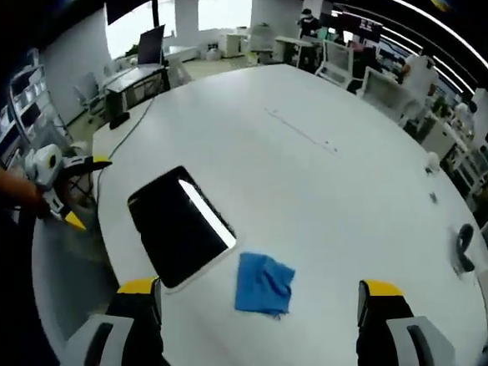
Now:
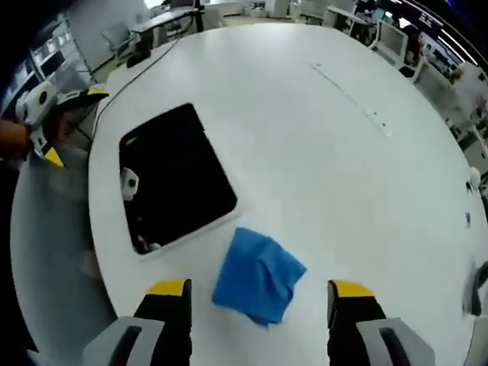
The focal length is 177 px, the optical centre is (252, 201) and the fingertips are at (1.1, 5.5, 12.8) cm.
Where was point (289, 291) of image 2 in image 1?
[287, 288]
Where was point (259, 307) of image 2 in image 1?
[269, 304]
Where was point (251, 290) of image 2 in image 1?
[261, 294]
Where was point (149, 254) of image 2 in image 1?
[177, 286]
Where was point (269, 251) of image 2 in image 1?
[268, 264]
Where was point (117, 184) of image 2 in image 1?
[133, 237]
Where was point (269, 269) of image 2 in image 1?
[270, 276]
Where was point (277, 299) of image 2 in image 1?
[281, 296]
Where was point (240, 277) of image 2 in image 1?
[252, 287]
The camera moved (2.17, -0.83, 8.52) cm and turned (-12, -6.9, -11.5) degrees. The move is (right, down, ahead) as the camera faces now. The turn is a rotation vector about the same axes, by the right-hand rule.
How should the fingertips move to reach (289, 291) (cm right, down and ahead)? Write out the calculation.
In image 1: (287, 288)
Lens distortion: large, but it has little effect on this depth
Corrected for the turn = (287, 288) rotated by (12, 6.9, 11.5) degrees = (292, 254)
Parallax in y = 254 - 291 = -37 px
Pixels from centre = 254 - 201 = 53 px
Depth = (focal length × move down - pixels from centre × move ahead) / parallax = (177 × (-0.83) - 53 × 8.52) / (-37) = (-146.91 - 451.56) / (-37) = -598.47 / (-37) = 16.2 cm
Right of the camera ≈ 3.8 cm
Down from the camera ≈ 9.2 cm
From the fingertips = (right, down, depth) - fingertips = (3.8, 9.2, 16.2) - (1.1, 5.5, 12.8) = (2.7, 3.7, 3.4) cm
Would the fingertips close on that exact spot? no
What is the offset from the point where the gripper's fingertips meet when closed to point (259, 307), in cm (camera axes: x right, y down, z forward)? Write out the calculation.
In image 1: (269, 304)
Lens distortion: large, but it has little effect on this depth
Corrected for the turn = (269, 304) rotated by (12, 6.9, 11.5) degrees = (272, 263)
Parallax in y = 263 - 307 = -44 px
Pixels from centre = 263 - 201 = 62 px
Depth = (focal length × move down - pixels from centre × move ahead) / parallax = (177 × (-0.83) - 62 × 8.52) / (-44) = (-146.91 - 528.24) / (-44) = -675.15 / (-44) = 15.3 cm
Right of the camera ≈ 0.7 cm
Down from the camera ≈ 10.5 cm
From the fingertips = (right, down, depth) - fingertips = (0.7, 10.5, 15.3) - (1.1, 5.5, 12.8) = (-0.4, 5.0, 2.5) cm
Would the fingertips close on that exact spot? no
